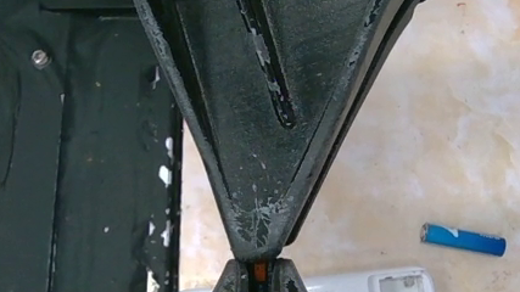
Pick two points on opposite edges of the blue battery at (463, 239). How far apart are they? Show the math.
True span ≈ 4.4 cm
Edges: (422, 232), (506, 247)
Span in pixels = √((506 − 422)² + (247 − 232)²) = 85 px
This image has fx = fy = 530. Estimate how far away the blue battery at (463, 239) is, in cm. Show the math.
Depth = focal length × true span / span in pixels = 530 × 4.4 / 85 = 27.4 cm
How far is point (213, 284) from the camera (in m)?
0.277
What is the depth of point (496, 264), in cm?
28.0
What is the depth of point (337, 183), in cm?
28.9
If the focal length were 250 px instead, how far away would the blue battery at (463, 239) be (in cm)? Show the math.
Depth = focal length × true span / span in pixels = 250 × 4.4 / 85 = 12.9 cm
